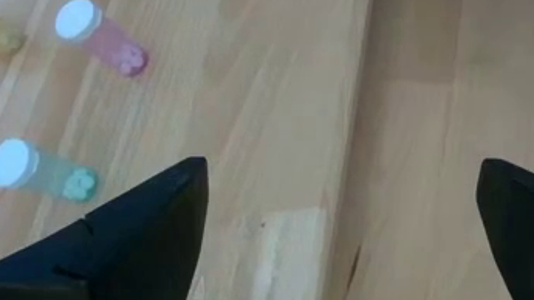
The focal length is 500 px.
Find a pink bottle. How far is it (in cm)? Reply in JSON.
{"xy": [82, 25], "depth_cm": 29.1}
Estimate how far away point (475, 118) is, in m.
0.313
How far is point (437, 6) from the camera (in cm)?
34.8
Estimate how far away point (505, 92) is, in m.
0.313
